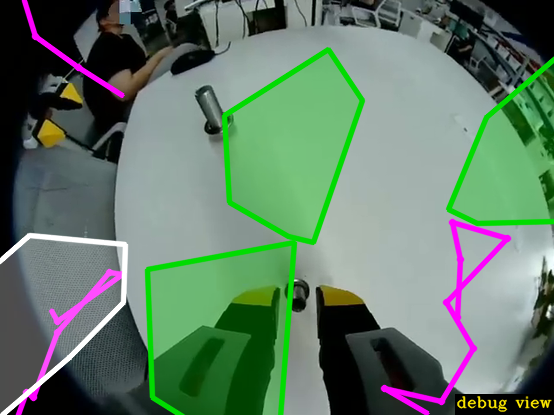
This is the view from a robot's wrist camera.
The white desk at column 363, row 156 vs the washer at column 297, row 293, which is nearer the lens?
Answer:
the washer
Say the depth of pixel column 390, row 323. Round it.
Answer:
13 cm
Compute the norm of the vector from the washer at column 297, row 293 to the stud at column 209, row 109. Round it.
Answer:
19 cm
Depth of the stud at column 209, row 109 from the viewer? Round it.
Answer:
16 cm
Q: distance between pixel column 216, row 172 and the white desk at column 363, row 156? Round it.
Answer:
16 cm
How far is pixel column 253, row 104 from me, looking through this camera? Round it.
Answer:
22 cm
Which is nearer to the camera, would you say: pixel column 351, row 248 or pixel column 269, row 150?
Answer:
pixel column 351, row 248
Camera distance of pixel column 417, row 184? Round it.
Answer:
17 cm
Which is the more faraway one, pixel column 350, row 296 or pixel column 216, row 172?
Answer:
pixel column 216, row 172
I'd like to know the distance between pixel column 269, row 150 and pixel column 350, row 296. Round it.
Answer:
16 cm
